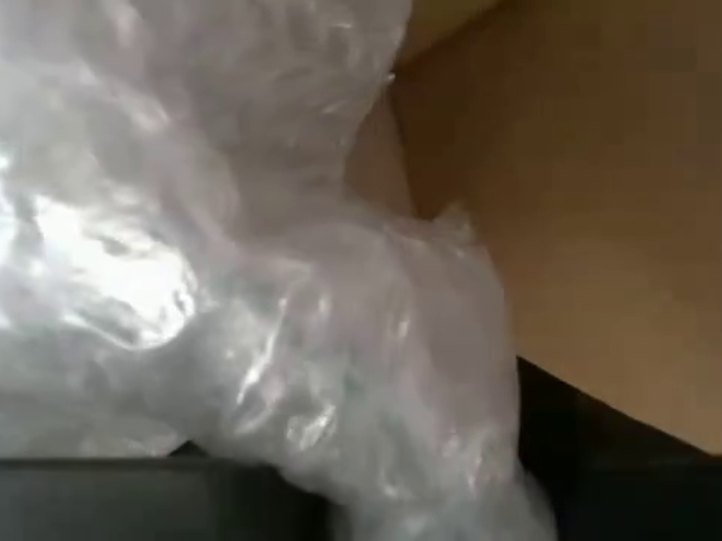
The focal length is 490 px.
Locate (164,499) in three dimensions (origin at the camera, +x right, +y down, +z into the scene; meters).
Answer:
(-0.014, 0.016, 0.034)

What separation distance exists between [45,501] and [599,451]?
5.7 cm

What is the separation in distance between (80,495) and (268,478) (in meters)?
0.018

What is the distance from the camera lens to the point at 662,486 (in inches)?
1.82

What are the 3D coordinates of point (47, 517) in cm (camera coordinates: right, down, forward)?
(-2.2, 1.8, 3.4)

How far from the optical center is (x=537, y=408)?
7.2cm

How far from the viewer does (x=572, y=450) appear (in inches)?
2.43

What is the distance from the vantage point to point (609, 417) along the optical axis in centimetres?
6.7

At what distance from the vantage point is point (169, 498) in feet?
0.111

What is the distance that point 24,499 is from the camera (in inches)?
1.33

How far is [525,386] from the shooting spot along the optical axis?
0.077m

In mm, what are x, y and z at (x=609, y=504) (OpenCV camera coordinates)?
(28, 26, 54)

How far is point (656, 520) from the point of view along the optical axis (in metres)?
0.047

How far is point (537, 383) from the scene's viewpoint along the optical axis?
78 mm
